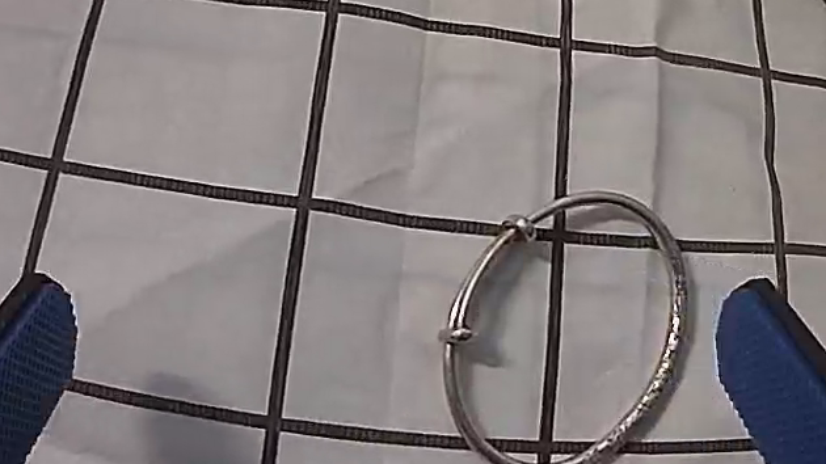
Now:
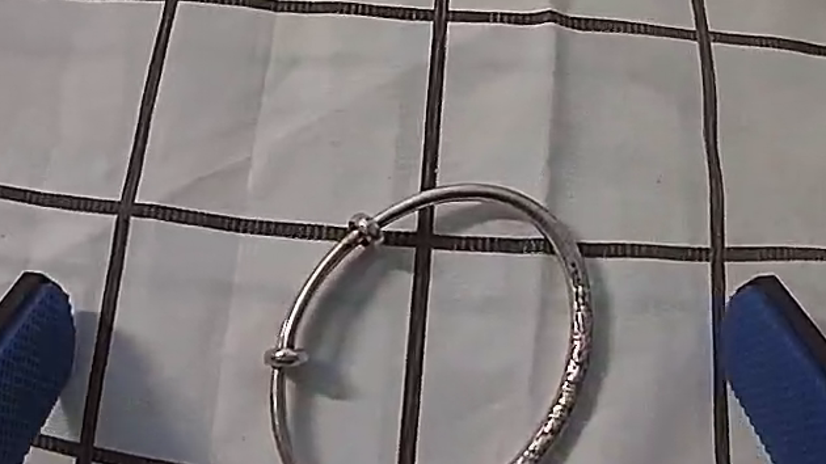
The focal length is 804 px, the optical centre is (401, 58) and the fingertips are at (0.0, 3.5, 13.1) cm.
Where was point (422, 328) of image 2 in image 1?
[559, 308]
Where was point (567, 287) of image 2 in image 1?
[668, 276]
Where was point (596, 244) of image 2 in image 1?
[689, 241]
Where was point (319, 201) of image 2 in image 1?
[474, 201]
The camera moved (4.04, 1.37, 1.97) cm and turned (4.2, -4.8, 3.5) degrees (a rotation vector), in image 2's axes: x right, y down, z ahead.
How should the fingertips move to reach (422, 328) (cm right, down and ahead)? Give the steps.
Same point in image 1: (559, 308)
Lens distortion: small
Without the rotation = (559, 308) rotated by (-4.2, 4.8, -3.5) degrees = (653, 368)
Parallax in x = 653 - 422 = 231 px
Pixels from centre = 653 - 401 = 252 px
Depth = (focal length * move right - pixels from centre * move ahead) / parallax = (804 * 4.04 - 252 * 1.97) / 231 = (3248.16 - 496.44) / 231 = 2751.72 / 231 = 11.9 cm
Right of the camera: about 0.3 cm
Down from the camera: about 4.2 cm
From the fingertips = (right, down, depth) - fingertips = (0.3, 4.2, 11.9) - (0.0, 3.5, 13.1) = (0.3, 0.7, -1.2) cm
If I closed now, would that point be between the fingertips? yes
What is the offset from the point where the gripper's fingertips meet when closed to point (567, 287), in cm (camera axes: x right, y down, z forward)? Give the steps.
Same point in image 1: (668, 276)
Lens distortion: too large to triangulate
Estimated depth: about 11.7 cm
Right of the camera: about 2.5 cm
Down from the camera: about 3.5 cm
From the fingertips = (right, down, depth) - fingertips = (2.5, 3.5, 11.7) - (0.0, 3.5, 13.1) = (2.5, 0.0, -1.4) cm
If I closed now, would that point be between the fingertips? maybe
